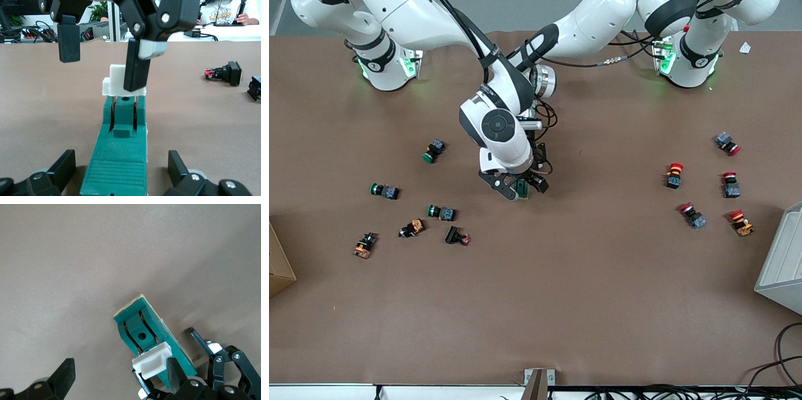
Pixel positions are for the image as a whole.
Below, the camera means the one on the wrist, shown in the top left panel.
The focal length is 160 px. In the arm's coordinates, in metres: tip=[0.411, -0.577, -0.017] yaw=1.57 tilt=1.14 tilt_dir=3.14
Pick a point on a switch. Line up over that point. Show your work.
Switch: at (118, 163)
Where the gripper would land: (121, 159)
Gap right in the image ≈ 0.001 m
Gap up in the image ≈ -0.034 m
Image right, in the arm's axes = (cos(yaw), sin(yaw)) = (cos(1.57), sin(1.57)) = (0.001, 1.000)
Image up, in the arm's axes = (-sin(yaw), cos(yaw)) = (-1.000, 0.001)
Move = gap right * image right + gap up * image up = 0.001 * (0.001, 1.000) + (-0.034) * (-1.000, 0.001) = (0.034, 0.001) m
Target = tip + move = (0.411, -0.577) + (0.034, 0.001) = (0.445, -0.576) m
Distance to move = sqrt(0.034^2 + 0.001^2) = 0.034 m
Already lined up (within 0.02 m)? 0.034 >= 0.02, so no
